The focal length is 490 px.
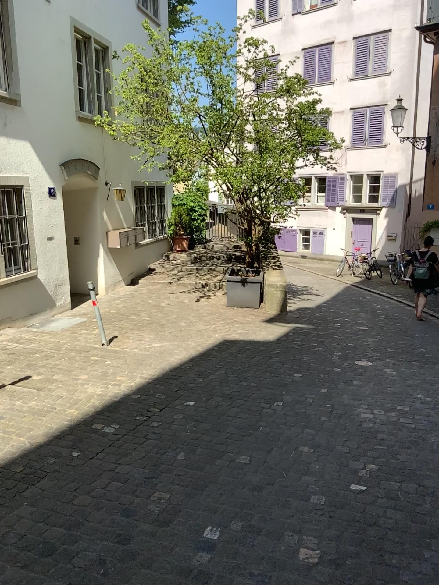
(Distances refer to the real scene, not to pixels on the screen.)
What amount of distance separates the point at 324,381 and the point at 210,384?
115cm

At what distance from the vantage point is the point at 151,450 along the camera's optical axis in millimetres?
3354

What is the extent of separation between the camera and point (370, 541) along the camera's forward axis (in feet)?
7.78

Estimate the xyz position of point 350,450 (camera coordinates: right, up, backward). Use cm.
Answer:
(90, -110, -337)

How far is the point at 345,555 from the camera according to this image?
227cm

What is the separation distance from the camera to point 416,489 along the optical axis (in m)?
2.86

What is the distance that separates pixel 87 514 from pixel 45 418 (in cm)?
148

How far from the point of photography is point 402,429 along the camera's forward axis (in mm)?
3719

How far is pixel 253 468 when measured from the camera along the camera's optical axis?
3092mm

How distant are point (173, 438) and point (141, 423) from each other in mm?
410

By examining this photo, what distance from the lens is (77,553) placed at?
2271 millimetres

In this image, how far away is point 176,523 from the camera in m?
2.51

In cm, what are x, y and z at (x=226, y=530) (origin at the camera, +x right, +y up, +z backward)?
(3, -121, -245)

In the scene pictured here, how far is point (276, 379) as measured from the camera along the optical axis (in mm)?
4949

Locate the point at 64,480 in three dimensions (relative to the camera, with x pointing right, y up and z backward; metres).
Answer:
(-0.95, -1.14, -2.94)
